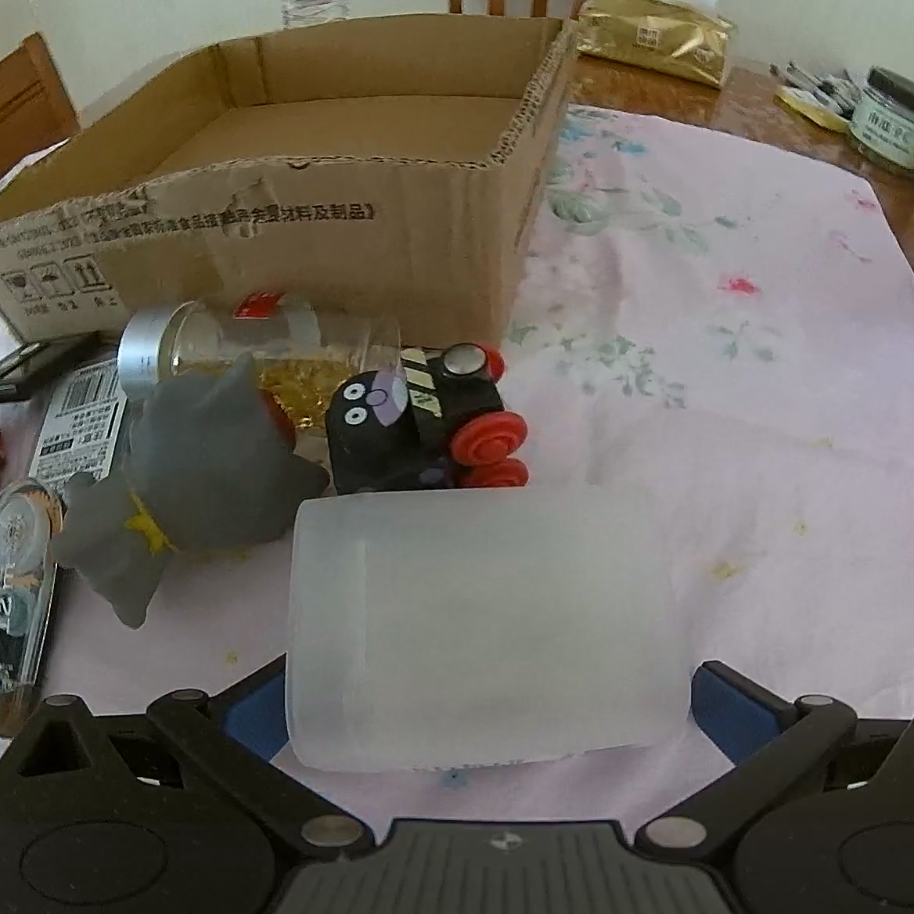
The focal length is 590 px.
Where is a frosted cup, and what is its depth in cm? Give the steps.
Pixel: (478, 623)
Edges: (287, 638), (681, 618)
Apparent size = √((681 − 287)² + (638 − 618)²) = 395 px
Physical size ≈ 8.5 cm
Depth = focal length × physical size / apparent size = 590 × 8.5 / 395 = 12.7 cm
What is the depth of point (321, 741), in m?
0.108
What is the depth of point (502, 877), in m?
0.050
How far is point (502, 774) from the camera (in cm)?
13.9
